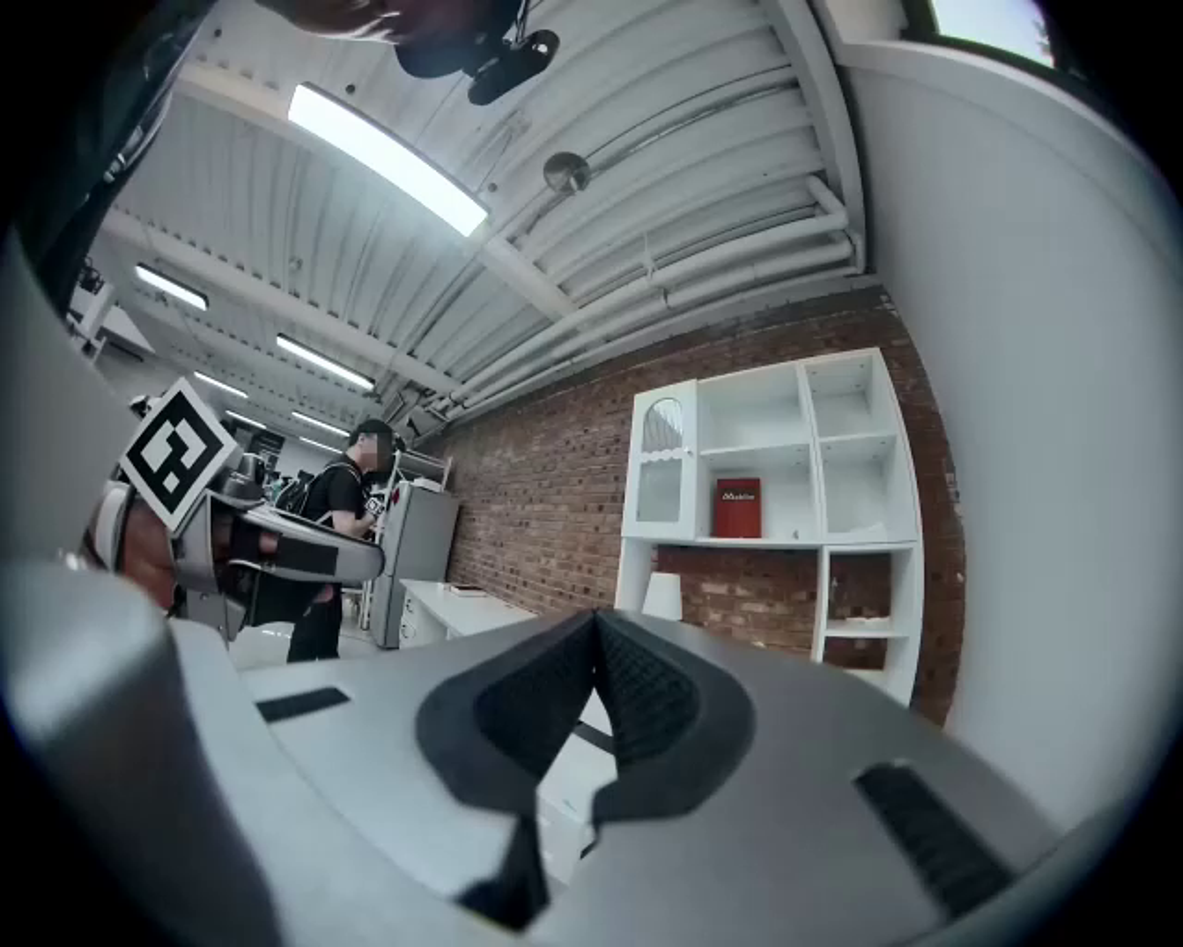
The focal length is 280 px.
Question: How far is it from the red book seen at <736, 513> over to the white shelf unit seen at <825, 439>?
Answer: 419 millimeters

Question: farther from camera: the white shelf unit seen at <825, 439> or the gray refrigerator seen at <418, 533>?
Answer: the gray refrigerator

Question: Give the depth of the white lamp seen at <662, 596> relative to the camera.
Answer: 995 millimeters

